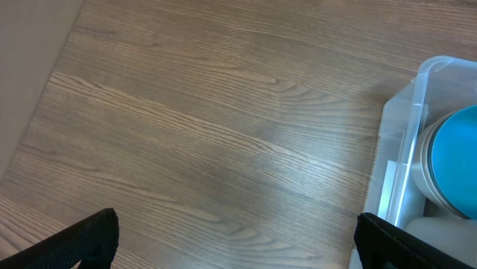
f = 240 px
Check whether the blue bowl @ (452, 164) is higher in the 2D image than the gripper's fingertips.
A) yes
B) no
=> A)
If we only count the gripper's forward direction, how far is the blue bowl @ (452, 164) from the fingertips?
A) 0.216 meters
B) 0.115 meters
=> A)
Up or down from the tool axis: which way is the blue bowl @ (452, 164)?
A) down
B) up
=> A)
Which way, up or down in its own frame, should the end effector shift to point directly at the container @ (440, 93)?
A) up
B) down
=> B)
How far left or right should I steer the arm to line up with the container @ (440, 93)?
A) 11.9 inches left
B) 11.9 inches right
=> B)
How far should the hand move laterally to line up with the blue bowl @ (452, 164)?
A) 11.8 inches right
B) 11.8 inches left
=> A)
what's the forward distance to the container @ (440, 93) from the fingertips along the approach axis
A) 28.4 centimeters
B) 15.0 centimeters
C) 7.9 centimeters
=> A)
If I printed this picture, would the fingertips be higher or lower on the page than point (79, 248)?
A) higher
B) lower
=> A)
